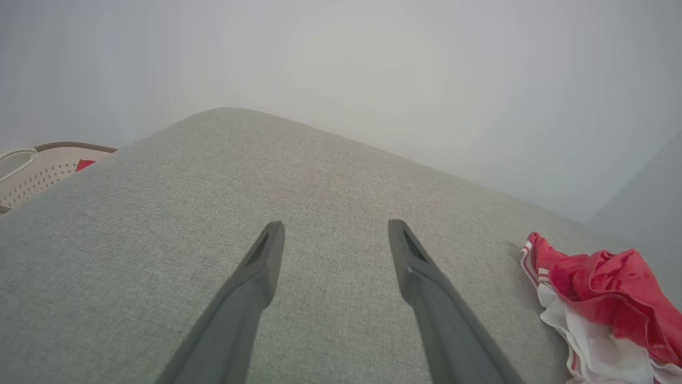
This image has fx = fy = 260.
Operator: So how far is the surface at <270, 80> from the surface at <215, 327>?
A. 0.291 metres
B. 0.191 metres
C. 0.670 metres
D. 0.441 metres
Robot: C. 0.670 metres
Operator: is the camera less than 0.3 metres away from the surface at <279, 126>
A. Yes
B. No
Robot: B. No
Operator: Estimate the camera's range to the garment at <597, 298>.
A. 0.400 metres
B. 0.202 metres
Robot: B. 0.202 metres
